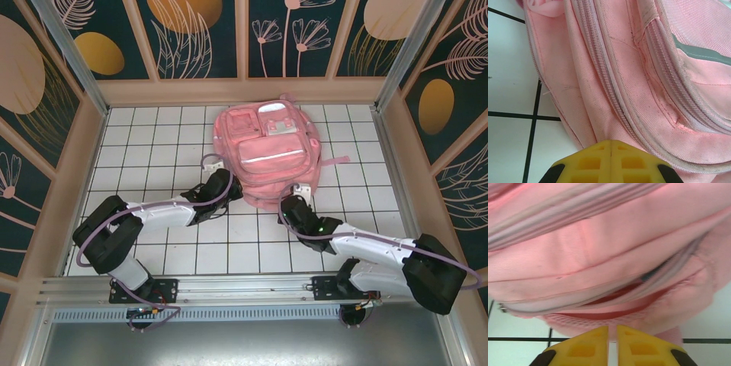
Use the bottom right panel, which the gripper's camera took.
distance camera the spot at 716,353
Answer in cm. The spot at 716,353 is at a depth of 13.2 centimeters.
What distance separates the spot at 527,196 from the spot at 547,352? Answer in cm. A straight line from the spot at 527,196 to the spot at 547,352 would be 7.9 centimeters long.
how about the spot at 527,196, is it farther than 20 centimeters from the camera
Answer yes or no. no
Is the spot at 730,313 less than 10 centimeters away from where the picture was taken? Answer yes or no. no
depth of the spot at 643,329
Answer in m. The spot at 643,329 appears at a camera distance of 0.112 meters.
